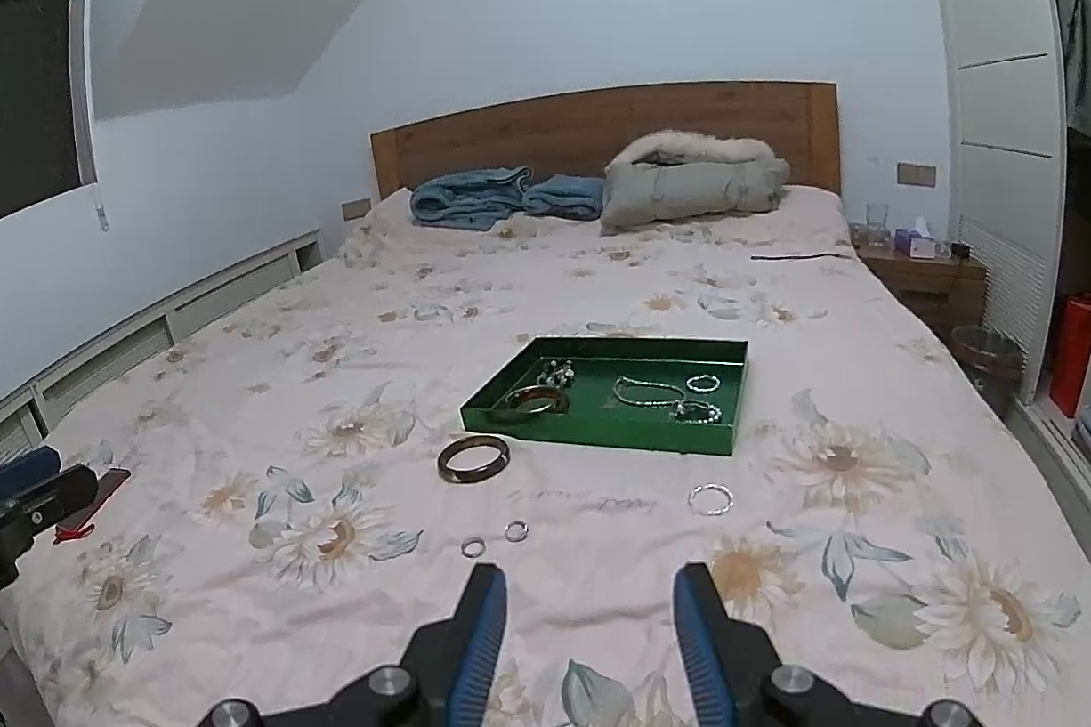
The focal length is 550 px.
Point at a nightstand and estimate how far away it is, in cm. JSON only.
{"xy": [941, 292], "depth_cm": 146.0}
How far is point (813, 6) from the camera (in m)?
1.383
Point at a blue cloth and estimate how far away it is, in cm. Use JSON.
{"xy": [472, 200], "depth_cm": 169.6}
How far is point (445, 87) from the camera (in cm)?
183.9
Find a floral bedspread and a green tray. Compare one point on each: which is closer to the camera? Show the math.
Floral bedspread: at (284, 529), depth ≈ 47.6 cm
Green tray: at (595, 421), depth ≈ 54.8 cm
Compare the depths: 47.6 < 54.8
Closer: floral bedspread
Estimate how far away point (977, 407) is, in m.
0.539
